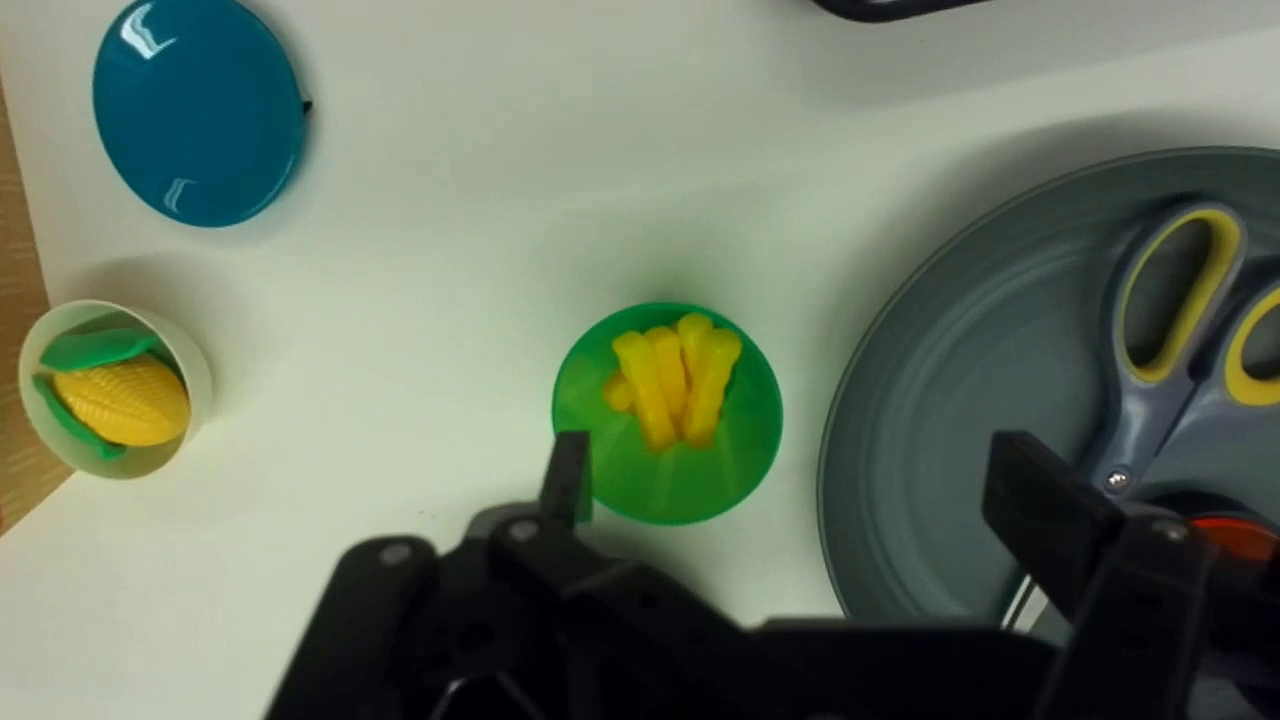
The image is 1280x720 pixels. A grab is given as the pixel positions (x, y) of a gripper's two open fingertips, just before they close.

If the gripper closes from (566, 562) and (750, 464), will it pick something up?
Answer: No

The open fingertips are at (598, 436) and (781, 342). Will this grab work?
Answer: Yes

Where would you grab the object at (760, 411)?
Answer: [[603, 462], [767, 324]]

